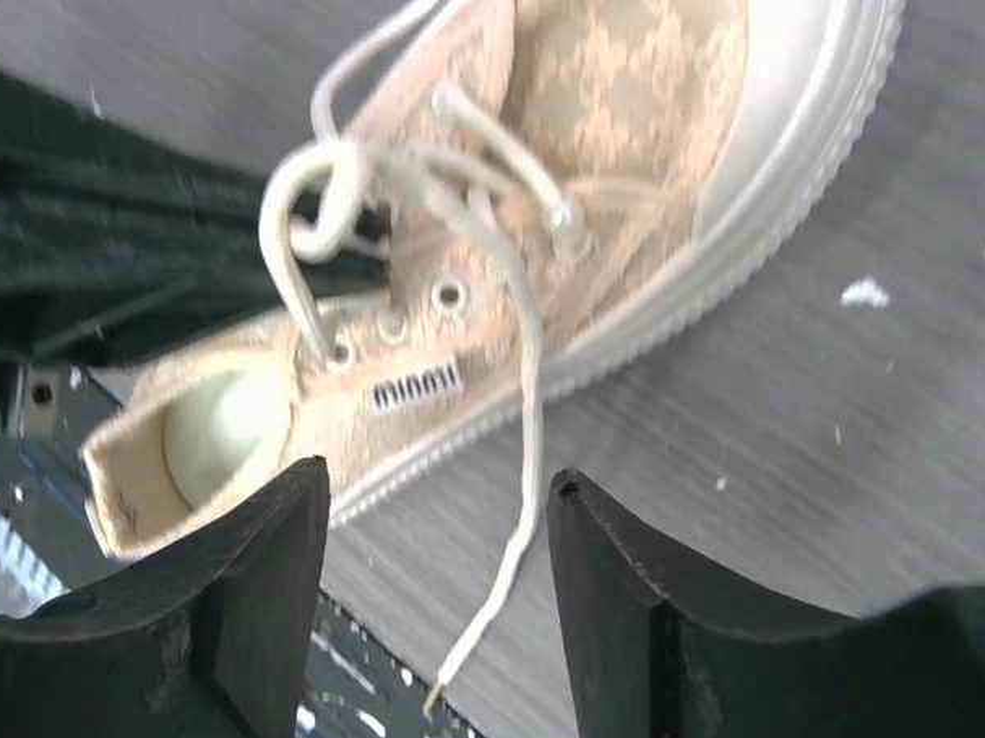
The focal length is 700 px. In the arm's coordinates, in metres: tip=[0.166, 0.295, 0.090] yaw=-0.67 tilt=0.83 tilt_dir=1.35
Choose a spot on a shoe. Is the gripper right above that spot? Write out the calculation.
Shoe: pixel (593, 141)
Where the gripper would land: (539, 427)
Offset right in the image ≈ 0.021 m
Offset up in the image ≈ 0.077 m
Image right, in the arm's axes = (cos(yaw), sin(yaw)) = (cos(-0.67), sin(-0.67)) = (0.784, -0.621)
Image up, in the arm's axes = (-sin(yaw), cos(yaw)) = (0.621, 0.784)
Move = offset right · image right + offset up · image up = 0.021 · (0.784, -0.621) + 0.077 · (0.621, 0.784) = (0.064, 0.047) m
Goal = tip + move = (0.166, 0.295) + (0.064, 0.047) = (0.230, 0.342) m
Length of the move = √(0.064² + 0.047²) = 0.079 m
Lined up (within 0.02 m)? 0.079 ≥ 0.02, so no
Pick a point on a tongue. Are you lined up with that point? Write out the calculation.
Tongue: pixel (460, 49)
Where the gripper would land: (539, 427)
Offset right in the image ≈ -0.007 m
Offset up in the image ≈ 0.097 m
Image right, in the arm's axes = (cos(yaw), sin(yaw)) = (cos(-0.67), sin(-0.67)) = (0.784, -0.621)
Image up, in the arm's axes = (-sin(yaw), cos(yaw)) = (0.621, 0.784)
Move = offset right · image right + offset up · image up = -0.007 · (0.784, -0.621) + 0.097 · (0.621, 0.784) = (0.055, 0.080) m
Goal = tip + move = (0.166, 0.295) + (0.055, 0.080) = (0.221, 0.375) m
Length of the move = √(0.055² + 0.080²) = 0.097 m
Lined up (within 0.02 m)? 0.097 ≥ 0.02, so no
